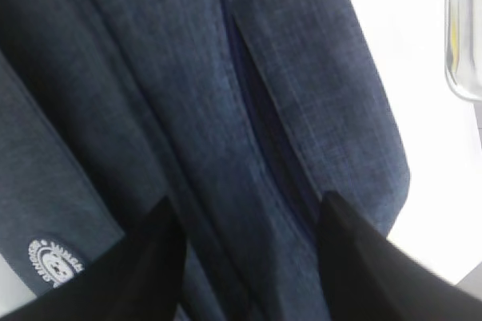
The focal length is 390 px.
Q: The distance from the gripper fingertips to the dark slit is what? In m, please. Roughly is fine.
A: Approx. 0.03 meters
